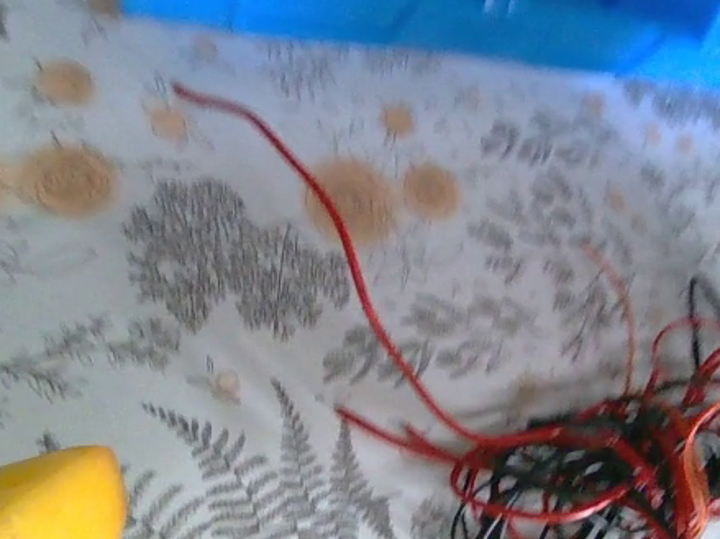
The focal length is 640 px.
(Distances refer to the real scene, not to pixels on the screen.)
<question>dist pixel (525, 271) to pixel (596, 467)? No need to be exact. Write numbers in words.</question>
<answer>ten centimetres</answer>
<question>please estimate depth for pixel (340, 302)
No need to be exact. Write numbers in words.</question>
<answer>twenty-six centimetres</answer>
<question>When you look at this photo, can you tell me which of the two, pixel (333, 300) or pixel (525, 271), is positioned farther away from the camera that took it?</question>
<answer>pixel (525, 271)</answer>
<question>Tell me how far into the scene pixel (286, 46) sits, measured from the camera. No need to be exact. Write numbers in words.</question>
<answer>twenty-nine centimetres</answer>
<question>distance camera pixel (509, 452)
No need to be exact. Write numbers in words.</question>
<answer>twenty-four centimetres</answer>
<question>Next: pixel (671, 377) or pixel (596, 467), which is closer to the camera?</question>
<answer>pixel (596, 467)</answer>
